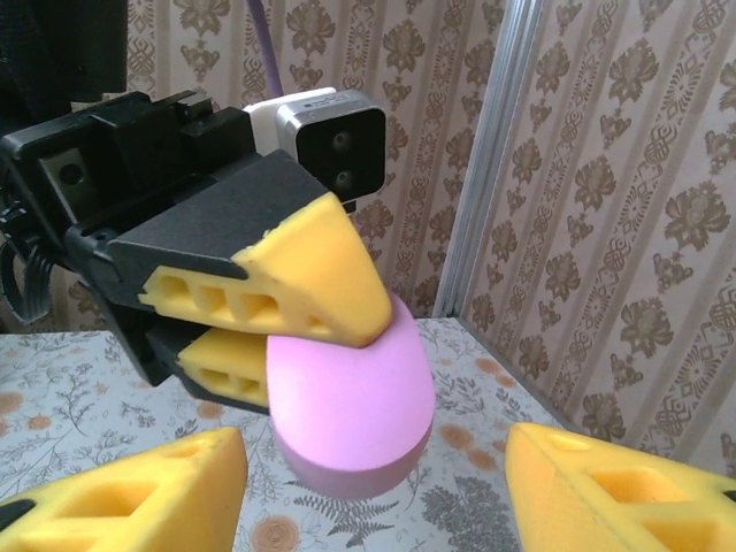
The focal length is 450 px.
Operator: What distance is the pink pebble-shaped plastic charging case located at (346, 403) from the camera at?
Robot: about 10.2 cm
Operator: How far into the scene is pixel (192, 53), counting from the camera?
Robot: about 58.2 cm
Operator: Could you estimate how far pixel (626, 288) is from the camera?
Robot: about 54.8 cm
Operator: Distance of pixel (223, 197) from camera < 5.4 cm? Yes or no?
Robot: no
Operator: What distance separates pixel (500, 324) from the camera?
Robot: about 77.1 cm
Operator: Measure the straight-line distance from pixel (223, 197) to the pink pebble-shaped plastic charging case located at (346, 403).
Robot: about 6.4 cm
